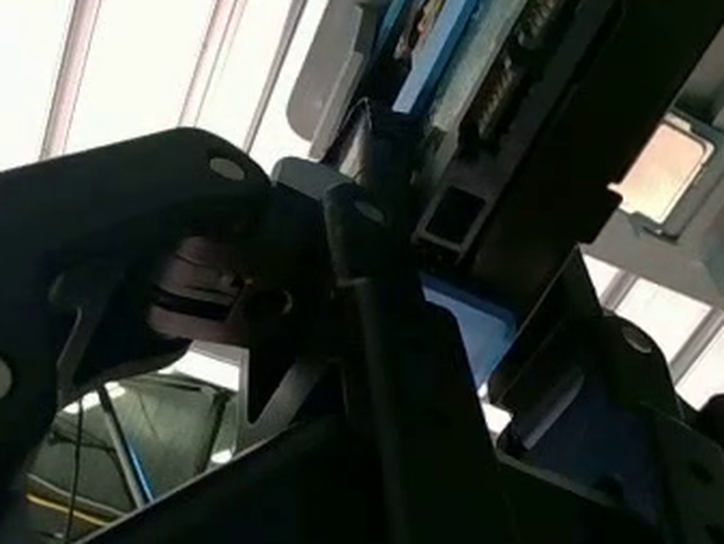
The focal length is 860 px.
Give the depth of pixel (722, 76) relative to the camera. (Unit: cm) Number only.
24.8
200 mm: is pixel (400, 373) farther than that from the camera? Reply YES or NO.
NO
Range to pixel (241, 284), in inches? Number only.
4.3
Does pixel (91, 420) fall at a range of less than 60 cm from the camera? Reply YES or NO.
NO
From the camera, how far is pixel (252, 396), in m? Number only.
0.108
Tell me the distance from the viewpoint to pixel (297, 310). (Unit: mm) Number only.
112
